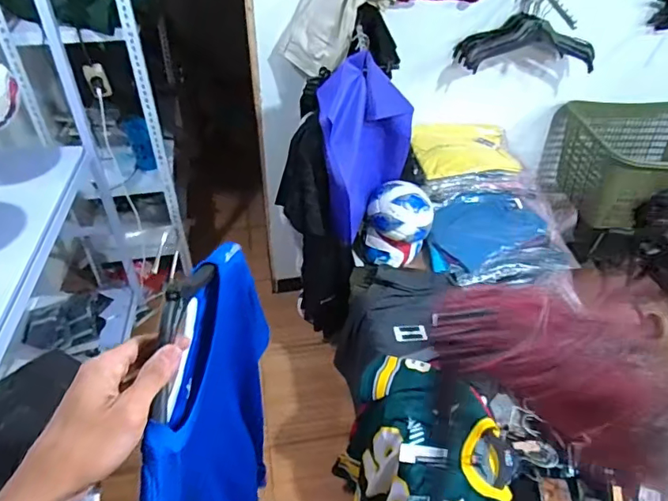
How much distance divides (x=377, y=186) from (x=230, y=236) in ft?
3.75

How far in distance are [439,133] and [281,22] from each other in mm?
632

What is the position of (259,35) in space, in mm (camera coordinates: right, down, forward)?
(-224, -647, 1520)

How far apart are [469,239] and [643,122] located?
806mm

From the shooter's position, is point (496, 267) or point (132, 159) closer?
point (496, 267)

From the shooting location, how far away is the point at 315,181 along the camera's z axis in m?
1.37

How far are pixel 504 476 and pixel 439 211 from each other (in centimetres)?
89.0

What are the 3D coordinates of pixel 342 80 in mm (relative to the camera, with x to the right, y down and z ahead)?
(22, -432, 1279)

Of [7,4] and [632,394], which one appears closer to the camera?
[632,394]

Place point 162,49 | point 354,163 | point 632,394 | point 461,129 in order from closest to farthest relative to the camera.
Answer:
point 632,394
point 354,163
point 461,129
point 162,49

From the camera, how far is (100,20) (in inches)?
60.62

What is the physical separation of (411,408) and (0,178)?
167.4 centimetres

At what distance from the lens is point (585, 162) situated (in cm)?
174.7

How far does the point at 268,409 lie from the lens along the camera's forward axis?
1.76 m

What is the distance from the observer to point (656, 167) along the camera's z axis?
158.8cm

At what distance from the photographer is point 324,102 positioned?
1294 mm

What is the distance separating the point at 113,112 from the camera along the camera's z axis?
83.67 inches

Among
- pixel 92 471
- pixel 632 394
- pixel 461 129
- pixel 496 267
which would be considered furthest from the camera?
pixel 461 129

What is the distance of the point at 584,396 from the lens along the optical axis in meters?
0.31

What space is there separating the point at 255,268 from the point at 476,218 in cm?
102.8

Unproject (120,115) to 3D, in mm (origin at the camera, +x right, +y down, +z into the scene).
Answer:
(-912, -576, 2154)

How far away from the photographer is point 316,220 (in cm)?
144.1

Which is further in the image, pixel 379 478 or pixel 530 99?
pixel 530 99
